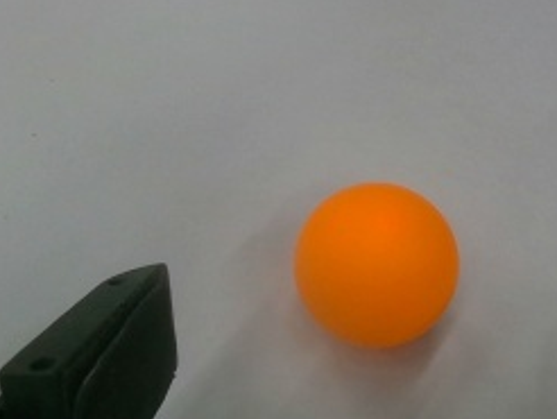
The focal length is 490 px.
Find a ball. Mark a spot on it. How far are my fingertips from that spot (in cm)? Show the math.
Where the fingertips would meet: pixel (366, 291), depth ~ 11.4 cm
Ball: pixel (376, 263), depth ~ 10.5 cm
Forward = object depth - fingertip depth = 10.5 - 11.4 = -0.9 cm
Right of the fingertips ~ 0.2 cm
Down from the fingertips ~ -0.6 cm
Total distance = sqrt(forward**2 + right**2 + down**2) = sqrt((-0.9)**2 + 0.2**2 + (-0.6)**2) = 1.1 cm
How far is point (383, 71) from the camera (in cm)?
18.9
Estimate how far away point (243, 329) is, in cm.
13.1
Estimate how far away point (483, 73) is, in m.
0.20
